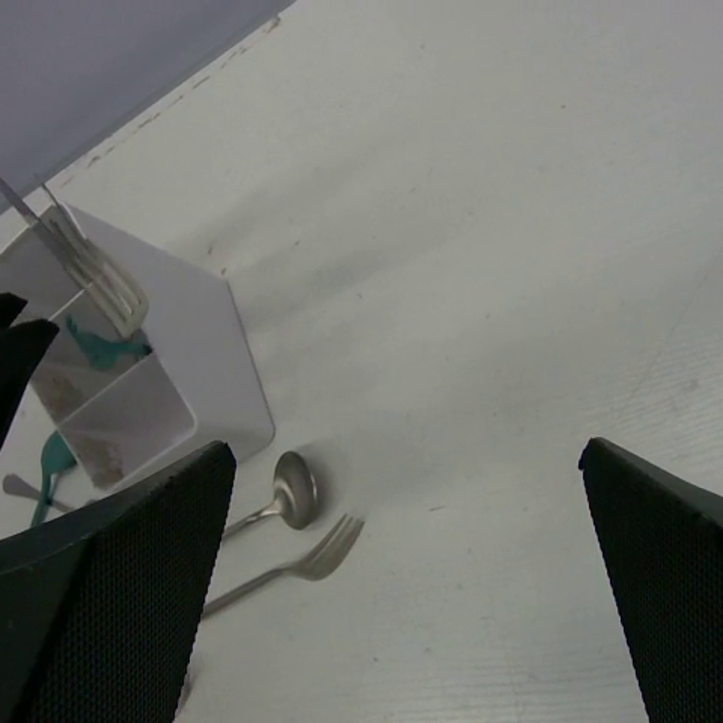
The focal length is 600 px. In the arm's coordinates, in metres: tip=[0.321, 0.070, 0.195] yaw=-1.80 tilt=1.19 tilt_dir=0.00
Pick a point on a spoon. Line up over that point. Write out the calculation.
Spoon: pixel (289, 490)
Spot straight below the gripper: (584, 483)
Offset right in the picture ≈ -0.172 m
Offset up in the picture ≈ -0.001 m
Picture right, in the arm's axes = (cos(yaw), sin(yaw)) = (cos(-1.80), sin(-1.80)) = (-0.227, -0.974)
Picture up, in the arm's axes = (-sin(yaw), cos(yaw)) = (0.974, -0.227)
Move = offset right * picture right + offset up * picture up = -0.172 * (-0.227, -0.974) + (-0.001) * (0.974, -0.227) = (0.038, 0.168) m
Target = tip + move = (0.321, 0.070) + (0.038, 0.168) = (0.359, 0.238) m
Distance to move = sqrt(0.038^2 + 0.168^2) = 0.172 m
Lined up before the move (within 0.02 m)? 0.172 >= 0.02, so no
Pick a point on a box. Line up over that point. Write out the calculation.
Box: pixel (214, 356)
Spot straight below the gripper: (584, 483)
Offset right in the picture ≈ -0.220 m
Offset up in the picture ≈ 0.084 m
Picture right, in the arm's axes = (cos(yaw), sin(yaw)) = (cos(-1.80), sin(-1.80)) = (-0.227, -0.974)
Picture up, in the arm's axes = (-sin(yaw), cos(yaw)) = (0.974, -0.227)
Move = offset right * picture right + offset up * picture up = -0.220 * (-0.227, -0.974) + 0.084 * (0.974, -0.227) = (0.132, 0.195) m
Target = tip + move = (0.321, 0.070) + (0.132, 0.195) = (0.453, 0.265) m
Distance to move = sqrt(0.132^2 + 0.195^2) = 0.235 m
Lined up before the move (within 0.02 m)? 0.235 >= 0.02, so no
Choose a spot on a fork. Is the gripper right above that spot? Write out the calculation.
Fork: pixel (320, 550)
Spot straight below the gripper: (584, 483)
Offset right in the picture ≈ -0.164 m
Offset up in the picture ≈ -0.037 m
Picture right, in the arm's axes = (cos(yaw), sin(yaw)) = (cos(-1.80), sin(-1.80)) = (-0.227, -0.974)
Picture up, in the arm's axes = (-sin(yaw), cos(yaw)) = (0.974, -0.227)
Move = offset right * picture right + offset up * picture up = -0.164 * (-0.227, -0.974) + (-0.037) * (0.974, -0.227) = (0.001, 0.168) m
Target = tip + move = (0.321, 0.070) + (0.001, 0.168) = (0.322, 0.238) m
Distance to move = sqrt(0.001^2 + 0.168^2) = 0.168 m
Lined up (within 0.02 m)? 0.168 >= 0.02, so no
